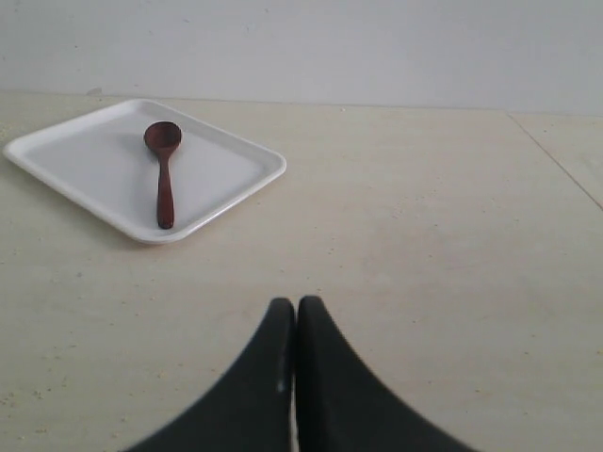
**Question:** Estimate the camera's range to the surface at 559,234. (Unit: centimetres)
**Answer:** 45.4 centimetres

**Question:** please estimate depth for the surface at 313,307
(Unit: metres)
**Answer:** 0.109 metres

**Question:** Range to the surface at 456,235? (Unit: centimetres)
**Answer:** 44.0 centimetres

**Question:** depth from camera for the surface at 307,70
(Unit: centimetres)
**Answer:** 64.6 centimetres

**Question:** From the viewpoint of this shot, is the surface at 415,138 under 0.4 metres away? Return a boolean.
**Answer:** False

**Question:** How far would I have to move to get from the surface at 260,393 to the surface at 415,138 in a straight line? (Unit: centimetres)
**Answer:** 56.4 centimetres

